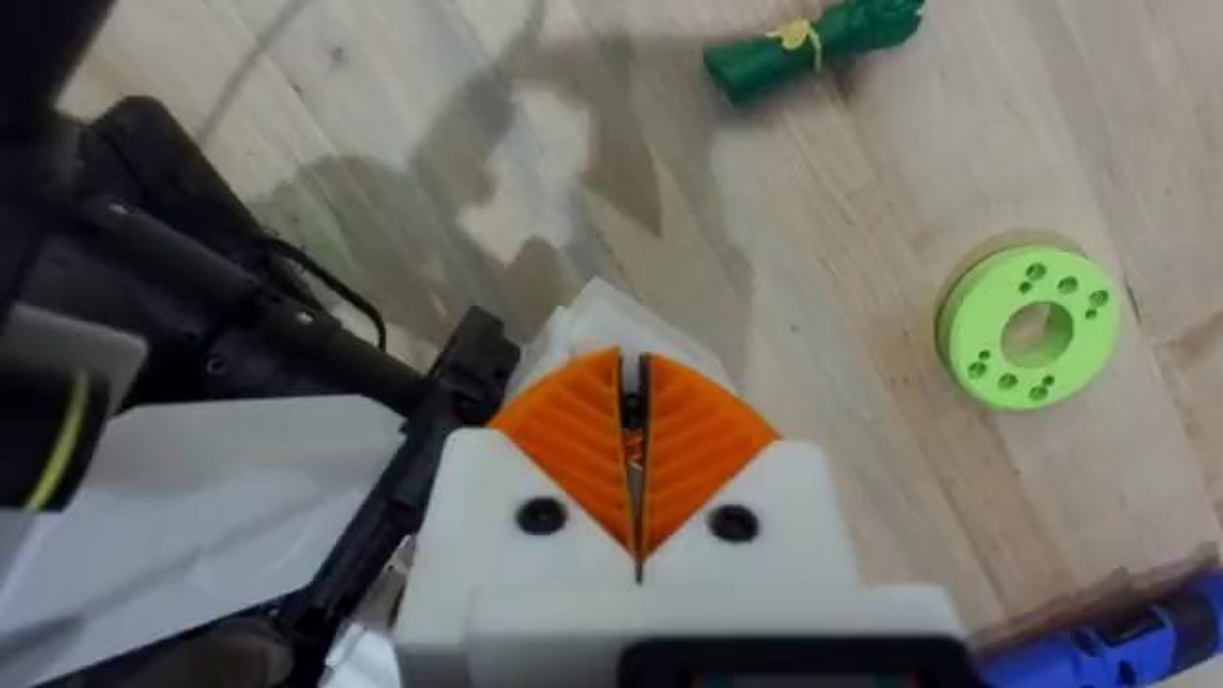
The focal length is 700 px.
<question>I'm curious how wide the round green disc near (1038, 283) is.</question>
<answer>Approximately 9.0 cm.</answer>
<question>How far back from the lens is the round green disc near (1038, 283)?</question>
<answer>Approximately 35.6 cm.</answer>
